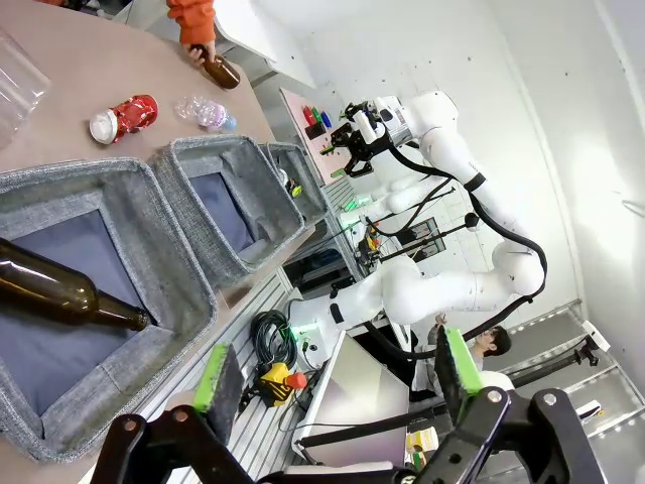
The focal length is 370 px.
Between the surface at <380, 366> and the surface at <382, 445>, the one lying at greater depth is the surface at <380, 366>.
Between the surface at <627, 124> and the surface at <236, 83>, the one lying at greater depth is the surface at <627, 124>.
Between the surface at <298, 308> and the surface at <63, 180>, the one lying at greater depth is the surface at <298, 308>.
